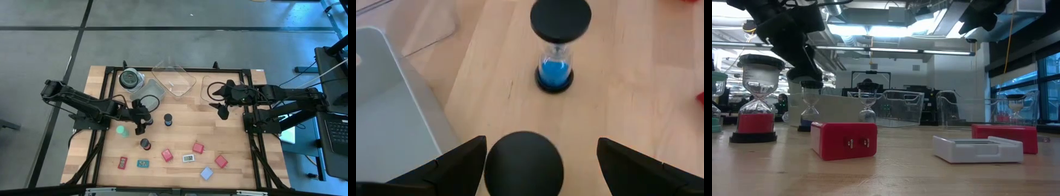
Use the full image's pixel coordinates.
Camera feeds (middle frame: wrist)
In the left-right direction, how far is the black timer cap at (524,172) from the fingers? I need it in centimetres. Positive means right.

-0.9

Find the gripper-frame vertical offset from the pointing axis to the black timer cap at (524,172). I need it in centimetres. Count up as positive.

-1.5

